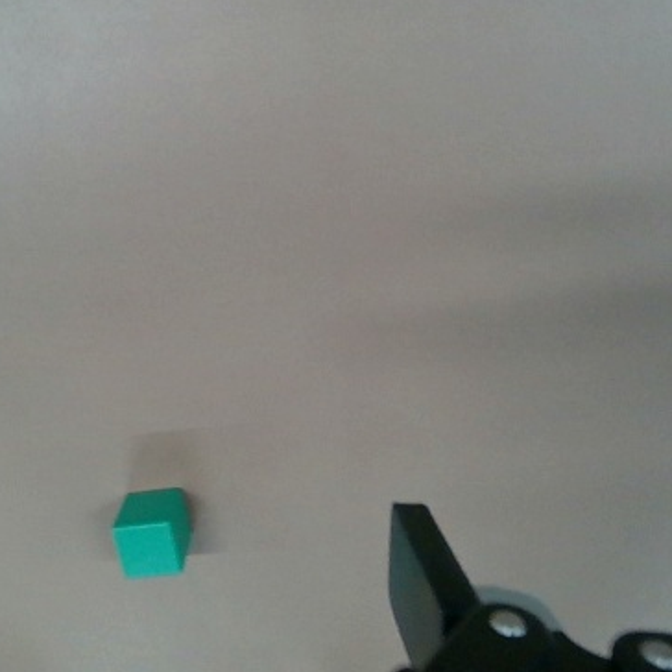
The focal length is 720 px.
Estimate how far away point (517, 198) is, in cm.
51.7
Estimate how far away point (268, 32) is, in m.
0.51
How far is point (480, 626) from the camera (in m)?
0.10
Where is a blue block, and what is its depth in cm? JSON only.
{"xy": [150, 530], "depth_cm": 56.1}
